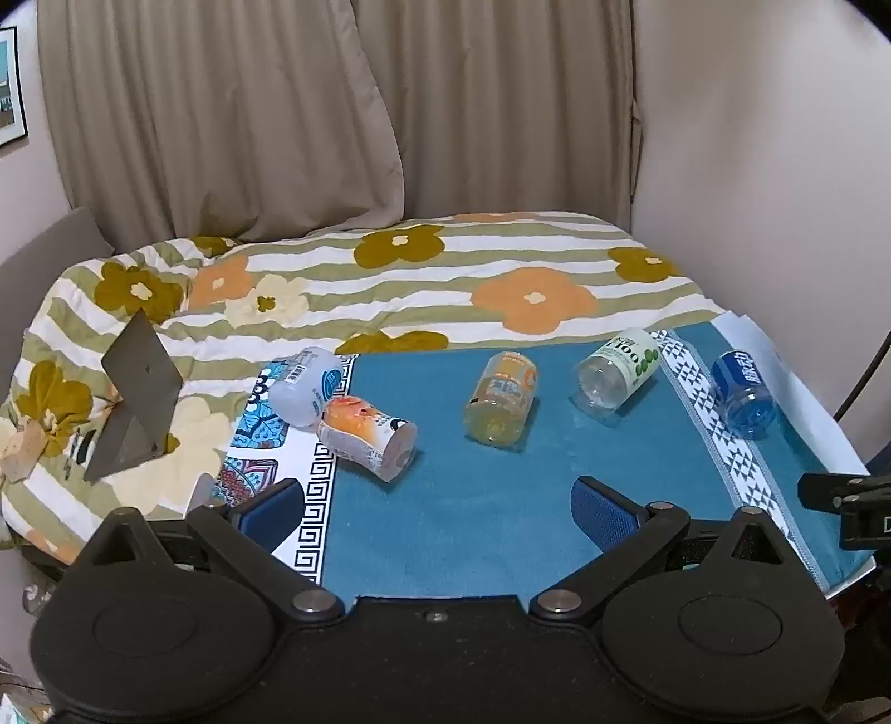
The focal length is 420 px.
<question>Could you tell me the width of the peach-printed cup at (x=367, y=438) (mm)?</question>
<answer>Somewhere near 51 millimeters.</answer>
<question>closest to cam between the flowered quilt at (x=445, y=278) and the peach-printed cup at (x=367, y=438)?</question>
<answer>Pretty sure it's the peach-printed cup.</answer>
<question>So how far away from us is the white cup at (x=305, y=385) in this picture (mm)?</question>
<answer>It's 416 millimeters away.</answer>
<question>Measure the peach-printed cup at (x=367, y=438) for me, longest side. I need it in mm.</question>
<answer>Roughly 92 millimeters.</answer>
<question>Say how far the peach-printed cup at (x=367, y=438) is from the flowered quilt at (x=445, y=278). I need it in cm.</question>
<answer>75.0 centimeters or so.</answer>
